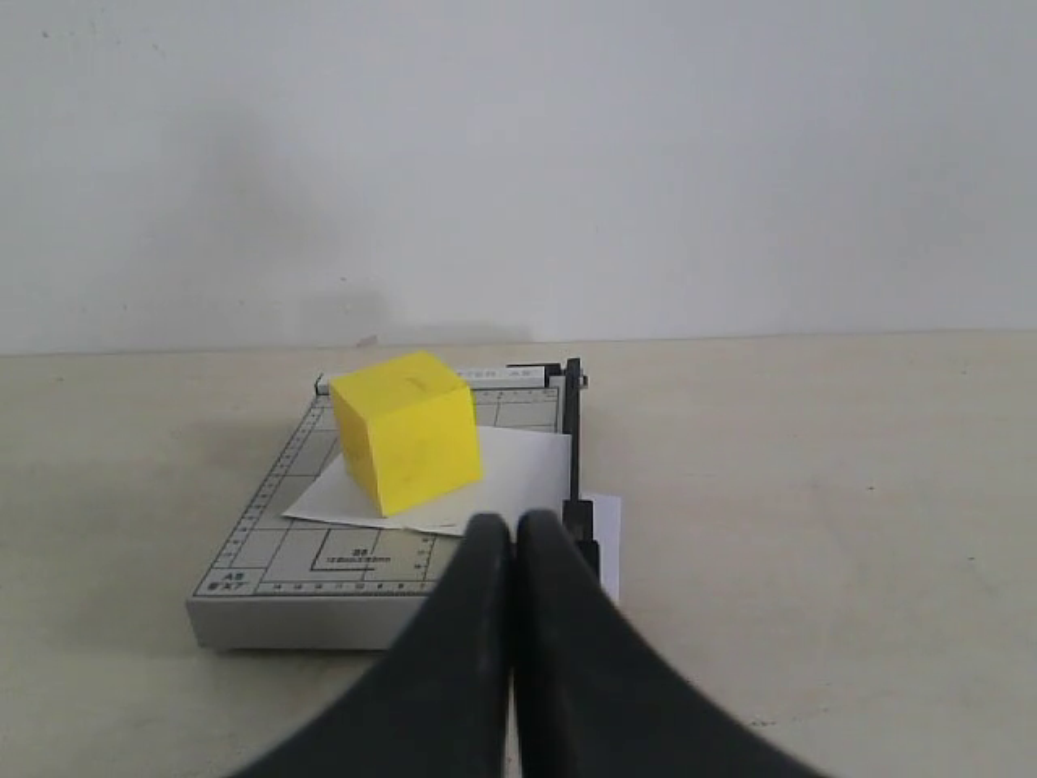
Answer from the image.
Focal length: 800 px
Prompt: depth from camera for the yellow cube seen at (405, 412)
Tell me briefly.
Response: The camera is separated from the yellow cube seen at (405, 412) by 41.9 cm.

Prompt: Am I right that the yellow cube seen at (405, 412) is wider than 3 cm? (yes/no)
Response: Yes

